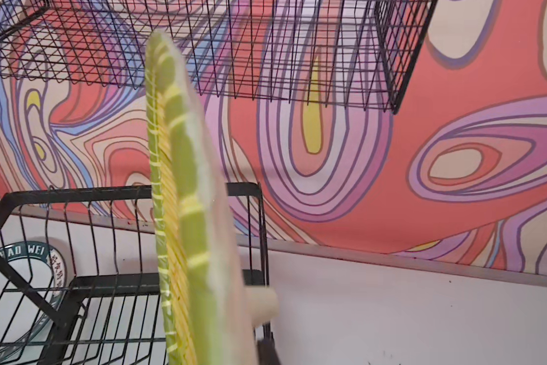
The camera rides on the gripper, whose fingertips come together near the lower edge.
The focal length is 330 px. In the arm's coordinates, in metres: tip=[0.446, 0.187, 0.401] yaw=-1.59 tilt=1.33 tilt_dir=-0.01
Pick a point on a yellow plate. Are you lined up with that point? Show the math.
Yellow plate: pixel (197, 259)
Going straight down, the gripper lands at: (236, 359)
Gap right in the picture ~ -0.006 m
Gap up in the picture ~ 0.002 m
Picture right, in the arm's axes = (cos(yaw), sin(yaw)) = (cos(-1.59), sin(-1.59)) = (-0.019, -1.000)
Picture up, in the arm's axes = (-sin(yaw), cos(yaw)) = (1.000, -0.019)
Move = gap right * picture right + gap up * picture up = -0.006 * (-0.019, -1.000) + 0.002 * (1.000, -0.019) = (0.002, 0.006) m
Goal = tip + move = (0.446, 0.187) + (0.002, 0.006) = (0.448, 0.193) m
Length of the move = sqrt(0.002**2 + 0.006**2) = 0.006 m
Lined up (within 0.02 m)? 0.006 < 0.02, so yes
